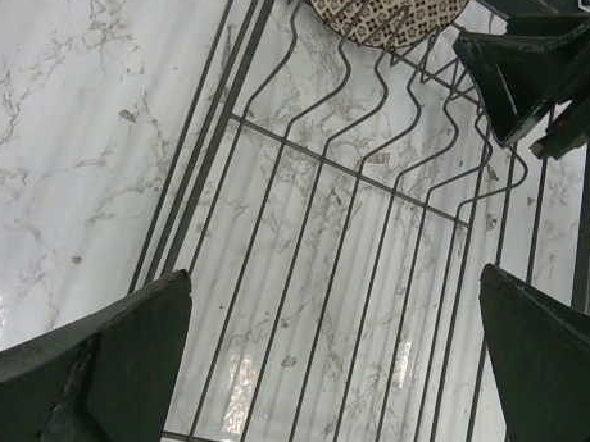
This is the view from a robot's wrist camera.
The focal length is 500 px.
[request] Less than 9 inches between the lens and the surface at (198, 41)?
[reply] no
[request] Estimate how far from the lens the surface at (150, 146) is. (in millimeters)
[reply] 327 millimeters
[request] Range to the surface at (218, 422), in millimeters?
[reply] 314 millimeters
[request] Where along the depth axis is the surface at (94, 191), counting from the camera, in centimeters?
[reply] 30.9 centimeters
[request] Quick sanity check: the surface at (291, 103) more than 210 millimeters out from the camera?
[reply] yes
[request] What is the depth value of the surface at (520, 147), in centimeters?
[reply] 45.5 centimeters
